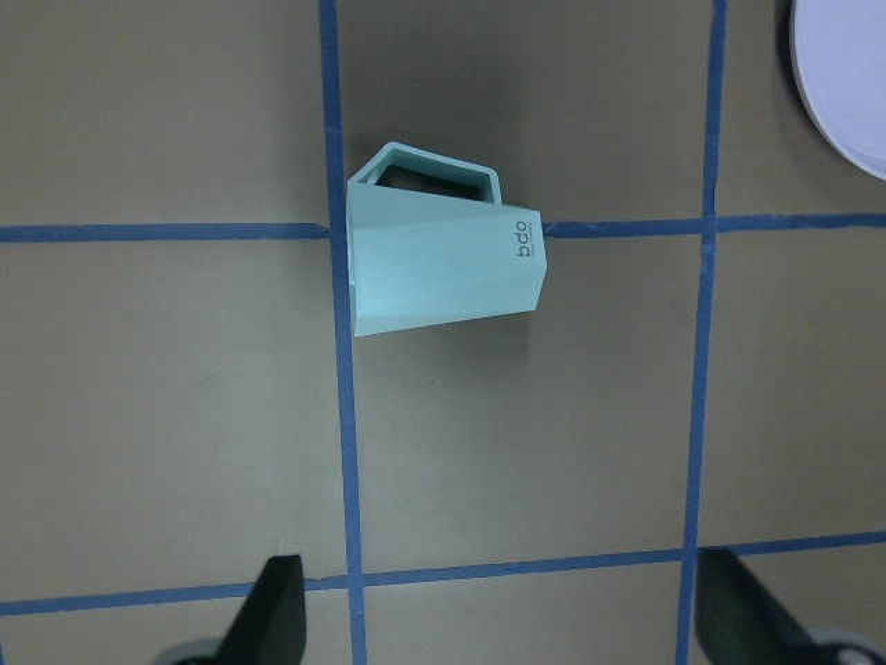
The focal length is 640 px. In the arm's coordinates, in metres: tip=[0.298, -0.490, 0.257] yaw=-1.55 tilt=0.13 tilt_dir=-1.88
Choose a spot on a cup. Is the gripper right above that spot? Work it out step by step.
Cup: pixel (443, 265)
Where the gripper would land: (417, 361)
Error right in the image ≈ 0.010 m
Error up in the image ≈ 0.066 m
Image right, in the arm's axes = (cos(yaw), sin(yaw)) = (cos(-1.55), sin(-1.55)) = (0.021, -1.000)
Image up, in the arm's axes = (-sin(yaw), cos(yaw)) = (1.000, 0.021)
Move = error right · image right + error up · image up = 0.010 · (0.021, -1.000) + 0.066 · (1.000, 0.021) = (0.066, -0.009) m
Goal = tip + move = (0.298, -0.490) + (0.066, -0.009) = (0.364, -0.499) m
Distance to move = √(0.066² + (-0.009)²) = 0.067 m
Lined up (within 0.02 m)? 0.067 ≥ 0.02, so no
